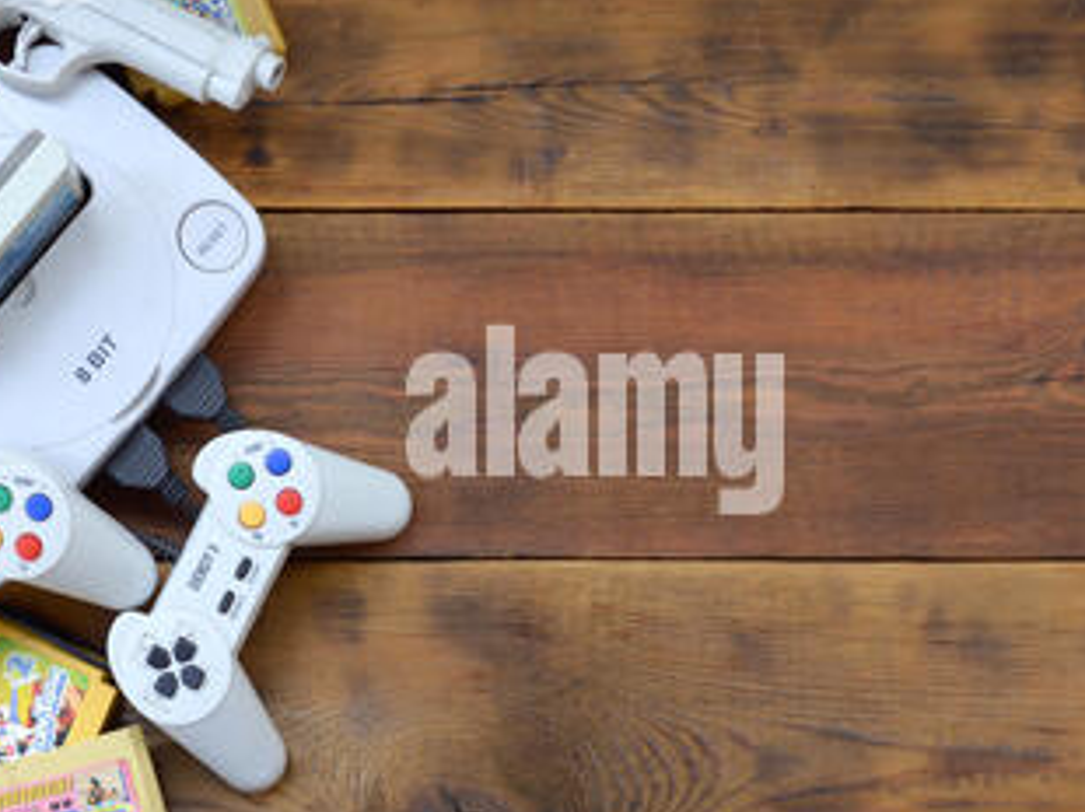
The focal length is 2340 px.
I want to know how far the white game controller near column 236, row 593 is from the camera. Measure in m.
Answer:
0.996 m
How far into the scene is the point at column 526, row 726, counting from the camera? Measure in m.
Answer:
1.050 m
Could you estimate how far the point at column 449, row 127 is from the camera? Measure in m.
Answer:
1.081 m
